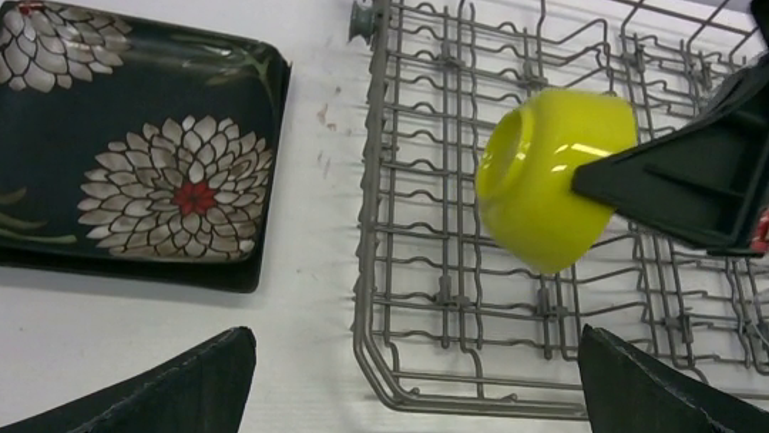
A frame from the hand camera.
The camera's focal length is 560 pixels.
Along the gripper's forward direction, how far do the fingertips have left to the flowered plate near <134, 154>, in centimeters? around 24.4 centimeters
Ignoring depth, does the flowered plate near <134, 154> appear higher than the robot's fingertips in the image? yes
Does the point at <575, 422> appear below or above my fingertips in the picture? below
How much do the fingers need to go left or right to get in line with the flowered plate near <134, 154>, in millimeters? left: 208 millimeters
